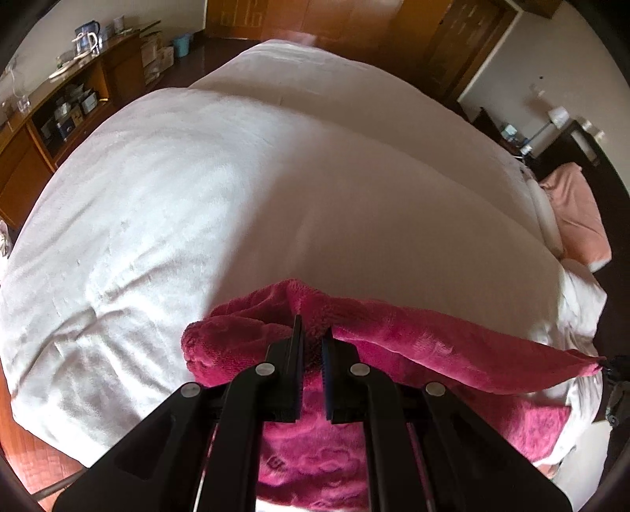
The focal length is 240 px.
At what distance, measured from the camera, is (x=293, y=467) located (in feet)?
0.797

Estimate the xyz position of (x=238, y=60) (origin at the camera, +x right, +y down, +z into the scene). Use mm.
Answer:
(-327, -884, 754)

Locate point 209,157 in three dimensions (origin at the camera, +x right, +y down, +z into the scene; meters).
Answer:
(-0.171, -0.172, 0.348)

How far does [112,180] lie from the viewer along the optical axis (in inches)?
11.92

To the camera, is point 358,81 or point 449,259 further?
point 358,81

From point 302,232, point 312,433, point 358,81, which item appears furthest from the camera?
point 358,81

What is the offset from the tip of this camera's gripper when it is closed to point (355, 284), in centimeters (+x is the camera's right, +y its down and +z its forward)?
(6.1, -0.3, 21.9)

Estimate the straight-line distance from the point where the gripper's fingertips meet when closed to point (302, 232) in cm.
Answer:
23.7

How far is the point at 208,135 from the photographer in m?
0.360

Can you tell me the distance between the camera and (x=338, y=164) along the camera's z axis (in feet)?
1.321

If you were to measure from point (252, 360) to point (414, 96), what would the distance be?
1444 millimetres

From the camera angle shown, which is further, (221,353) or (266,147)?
(266,147)

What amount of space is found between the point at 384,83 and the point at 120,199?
4.179ft

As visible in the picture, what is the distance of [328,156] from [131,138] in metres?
0.390

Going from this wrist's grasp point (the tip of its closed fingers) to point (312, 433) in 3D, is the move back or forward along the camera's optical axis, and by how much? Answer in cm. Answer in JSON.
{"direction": "forward", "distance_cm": 13.3}

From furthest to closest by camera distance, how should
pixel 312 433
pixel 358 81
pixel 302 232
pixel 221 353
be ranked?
pixel 358 81, pixel 302 232, pixel 312 433, pixel 221 353

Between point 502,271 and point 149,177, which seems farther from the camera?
point 502,271

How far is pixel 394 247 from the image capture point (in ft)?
1.242

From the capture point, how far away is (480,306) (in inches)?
15.49

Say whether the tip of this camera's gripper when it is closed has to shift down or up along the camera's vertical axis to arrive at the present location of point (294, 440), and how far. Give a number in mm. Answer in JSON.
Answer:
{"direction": "down", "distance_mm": 200}

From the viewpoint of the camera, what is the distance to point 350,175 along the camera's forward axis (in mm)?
401

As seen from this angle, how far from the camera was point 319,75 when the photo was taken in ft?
2.702

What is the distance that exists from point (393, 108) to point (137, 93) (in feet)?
6.245

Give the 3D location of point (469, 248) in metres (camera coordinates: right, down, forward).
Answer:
(0.321, -0.028, 0.425)

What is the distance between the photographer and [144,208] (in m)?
0.312

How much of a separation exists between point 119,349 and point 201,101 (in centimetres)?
49.0

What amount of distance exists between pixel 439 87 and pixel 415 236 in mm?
3464
